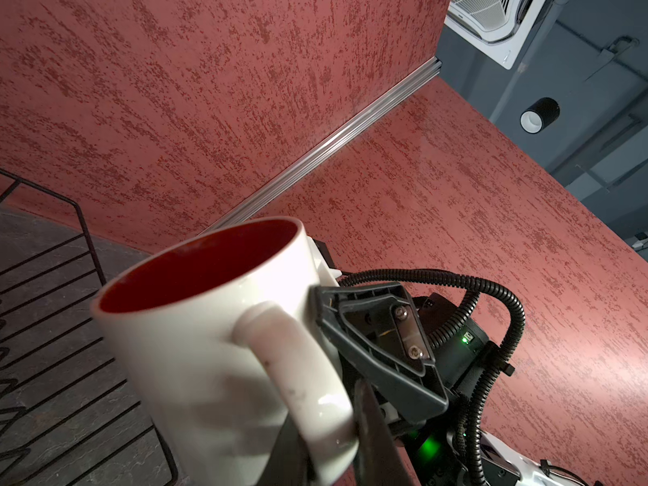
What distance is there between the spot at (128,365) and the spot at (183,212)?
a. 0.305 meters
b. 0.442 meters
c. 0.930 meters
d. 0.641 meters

d.

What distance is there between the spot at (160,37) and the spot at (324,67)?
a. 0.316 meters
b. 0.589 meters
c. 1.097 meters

a.

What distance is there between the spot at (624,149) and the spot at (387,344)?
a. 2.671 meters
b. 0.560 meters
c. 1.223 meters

a.

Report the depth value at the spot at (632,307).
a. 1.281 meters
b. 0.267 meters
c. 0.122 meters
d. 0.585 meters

d.

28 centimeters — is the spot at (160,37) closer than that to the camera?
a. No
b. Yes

a.

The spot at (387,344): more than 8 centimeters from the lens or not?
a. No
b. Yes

b.

